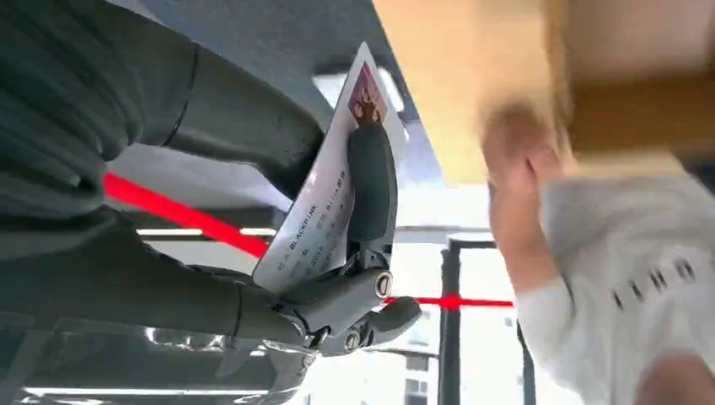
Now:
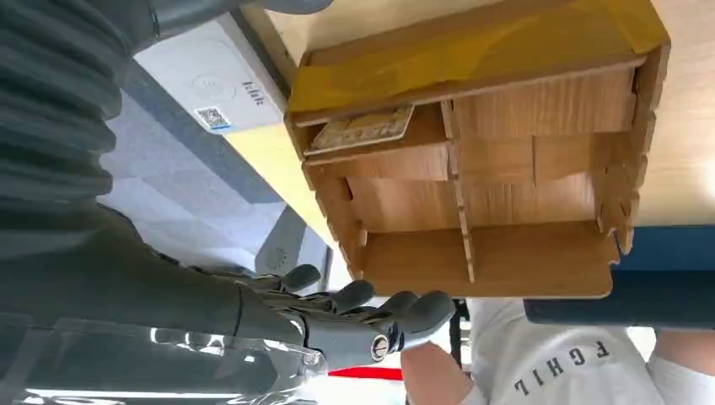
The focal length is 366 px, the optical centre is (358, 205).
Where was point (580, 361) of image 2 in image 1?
[690, 280]
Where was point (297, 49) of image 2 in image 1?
out of view
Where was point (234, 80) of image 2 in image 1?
out of view
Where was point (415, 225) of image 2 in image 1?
[649, 63]
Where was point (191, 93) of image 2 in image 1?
out of view
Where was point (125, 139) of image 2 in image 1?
hidden
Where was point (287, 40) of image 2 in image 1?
out of view
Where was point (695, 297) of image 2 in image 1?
out of view
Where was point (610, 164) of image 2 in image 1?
out of view
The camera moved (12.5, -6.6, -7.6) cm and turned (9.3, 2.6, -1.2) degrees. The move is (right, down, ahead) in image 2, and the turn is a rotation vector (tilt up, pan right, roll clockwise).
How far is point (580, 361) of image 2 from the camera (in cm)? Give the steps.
Match in image 1: (690, 280)
Lens distortion: small
With the camera's turn undone = (690, 280) rotated by (-9.3, -2.6, 1.2) degrees = (674, 347)
Disparity in x = 674 - 580 = 94 px
Pixels from centre = 674 - 358 = 316 px
Depth = (focal length * move right - pixels from centre * move ahead) / disparity = (366 * 12.5 - 316 * (-7.6)) / 94 = (4575 - (-2401.6)) / 94 = 6976.6 / 94 = 74.2 cm
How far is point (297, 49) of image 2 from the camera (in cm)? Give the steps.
Match in image 1: out of view, so can't triangulate
Depth by eye ~ 26.8 cm
